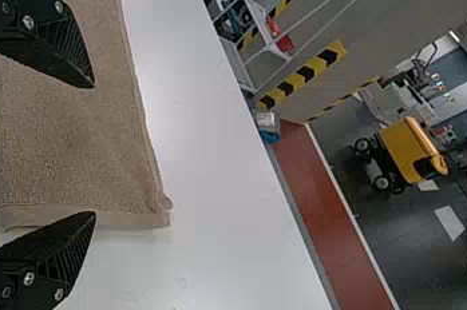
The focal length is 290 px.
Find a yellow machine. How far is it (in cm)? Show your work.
Position in the image: (404, 162)
Endpoints: (387, 129), (413, 183)
Size in pixels = √((413 - 387)² + (183 - 129)²) = 60 px
True size ≈ 69.7 cm
Distance from the camera = focal length · true size / size in pixels = 290 · 69.7 / 60 = 336.9 cm
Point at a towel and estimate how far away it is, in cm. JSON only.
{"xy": [75, 165], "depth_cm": 27.9}
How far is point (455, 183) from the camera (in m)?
8.790
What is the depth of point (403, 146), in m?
3.385
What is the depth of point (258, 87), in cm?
243.0
